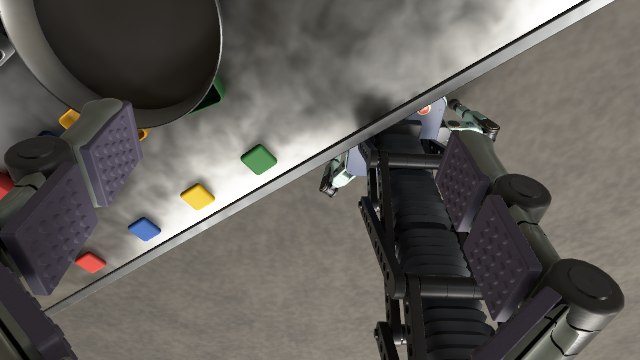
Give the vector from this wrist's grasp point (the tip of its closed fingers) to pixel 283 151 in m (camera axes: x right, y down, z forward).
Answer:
(-0.055, -0.036, 0.553)

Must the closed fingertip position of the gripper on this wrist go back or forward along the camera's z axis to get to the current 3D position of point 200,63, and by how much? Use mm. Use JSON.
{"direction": "forward", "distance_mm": 412}

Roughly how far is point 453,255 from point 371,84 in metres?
0.49

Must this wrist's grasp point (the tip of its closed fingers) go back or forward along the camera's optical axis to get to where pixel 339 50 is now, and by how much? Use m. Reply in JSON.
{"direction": "forward", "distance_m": 0.443}

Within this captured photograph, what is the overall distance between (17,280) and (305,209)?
1920 millimetres

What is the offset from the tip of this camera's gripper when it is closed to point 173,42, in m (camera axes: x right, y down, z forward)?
(-0.191, -0.174, 0.400)

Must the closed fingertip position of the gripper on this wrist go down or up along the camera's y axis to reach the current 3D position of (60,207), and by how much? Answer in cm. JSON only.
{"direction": "down", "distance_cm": 2.0}

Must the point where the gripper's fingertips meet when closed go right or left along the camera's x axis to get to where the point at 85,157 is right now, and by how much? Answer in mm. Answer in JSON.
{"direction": "left", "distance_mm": 55}

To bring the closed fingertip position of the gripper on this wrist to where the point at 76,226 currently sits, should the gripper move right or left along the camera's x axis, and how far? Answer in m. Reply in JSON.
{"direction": "left", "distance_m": 0.054}

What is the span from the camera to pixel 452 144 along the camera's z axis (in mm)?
134

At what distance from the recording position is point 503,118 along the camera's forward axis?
1677 mm

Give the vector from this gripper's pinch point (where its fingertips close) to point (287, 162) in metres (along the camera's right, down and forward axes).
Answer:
(-0.049, -0.018, 0.568)

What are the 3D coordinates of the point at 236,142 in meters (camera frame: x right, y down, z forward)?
(-0.144, -0.065, 0.680)

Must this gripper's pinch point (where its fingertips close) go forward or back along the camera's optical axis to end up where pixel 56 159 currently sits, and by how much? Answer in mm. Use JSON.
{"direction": "back", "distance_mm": 39}

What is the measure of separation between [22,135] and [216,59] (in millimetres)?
391

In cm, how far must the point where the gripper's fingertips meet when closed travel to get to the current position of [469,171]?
5.9

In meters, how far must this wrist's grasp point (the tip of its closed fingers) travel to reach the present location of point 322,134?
0.54

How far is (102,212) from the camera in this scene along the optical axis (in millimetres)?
779

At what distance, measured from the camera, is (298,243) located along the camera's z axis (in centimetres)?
214.5

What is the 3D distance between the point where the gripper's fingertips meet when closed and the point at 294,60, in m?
0.48
